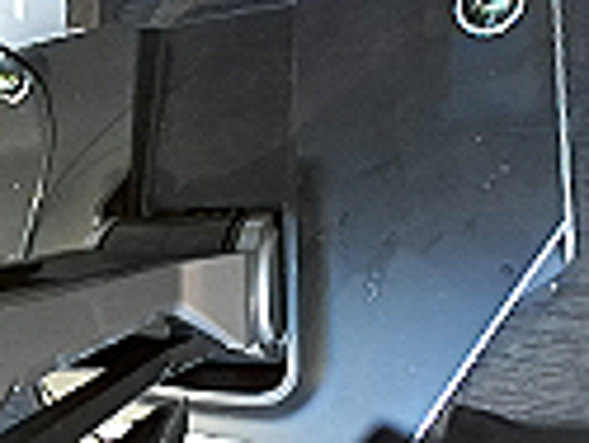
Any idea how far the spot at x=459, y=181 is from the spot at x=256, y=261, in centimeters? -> around 19.8 cm
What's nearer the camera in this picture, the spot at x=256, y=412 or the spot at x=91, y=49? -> the spot at x=256, y=412
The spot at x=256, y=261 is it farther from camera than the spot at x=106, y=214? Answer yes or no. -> no
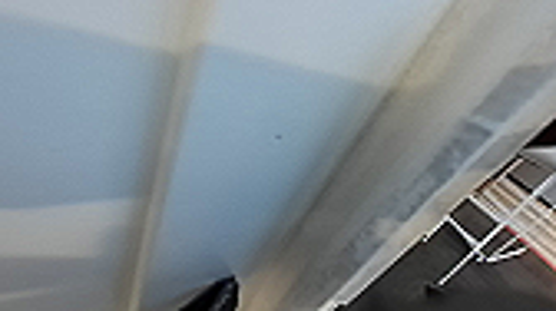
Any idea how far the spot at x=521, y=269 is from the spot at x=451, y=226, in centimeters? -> around 42.9 cm
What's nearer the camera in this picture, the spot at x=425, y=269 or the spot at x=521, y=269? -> the spot at x=425, y=269
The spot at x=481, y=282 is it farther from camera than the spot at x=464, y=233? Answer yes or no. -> no
